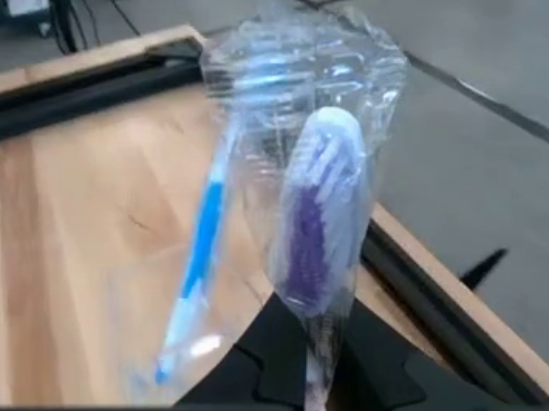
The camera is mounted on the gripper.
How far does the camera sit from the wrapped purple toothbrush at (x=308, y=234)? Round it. In camera coordinates, the wrapped purple toothbrush at (x=308, y=234) has a depth of 8 centimeters.
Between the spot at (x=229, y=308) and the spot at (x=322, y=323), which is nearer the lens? Weighing the spot at (x=322, y=323) against the spot at (x=229, y=308) for camera distance, the nearer is the spot at (x=322, y=323).
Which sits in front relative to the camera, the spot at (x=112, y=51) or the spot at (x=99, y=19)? For the spot at (x=112, y=51) versus the spot at (x=99, y=19), closer to the camera is the spot at (x=112, y=51).
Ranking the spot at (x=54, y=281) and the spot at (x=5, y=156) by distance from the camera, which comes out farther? Ranking the spot at (x=54, y=281) and the spot at (x=5, y=156) by depth, the farther comes out as the spot at (x=5, y=156).
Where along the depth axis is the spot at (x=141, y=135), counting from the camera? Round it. The z-distance from the camera to the spot at (x=141, y=135) is 48 centimeters.
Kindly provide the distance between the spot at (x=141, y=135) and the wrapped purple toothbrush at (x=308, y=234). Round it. Straight-line distance, the spot at (x=141, y=135) to the wrapped purple toothbrush at (x=308, y=234): 44 centimeters.
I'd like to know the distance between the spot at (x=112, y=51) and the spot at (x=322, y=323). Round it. The distance from the spot at (x=112, y=51) to the spot at (x=322, y=323) is 63 centimeters.
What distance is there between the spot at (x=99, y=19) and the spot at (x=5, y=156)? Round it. The distance from the spot at (x=99, y=19) to the spot at (x=5, y=156) is 303 centimeters.
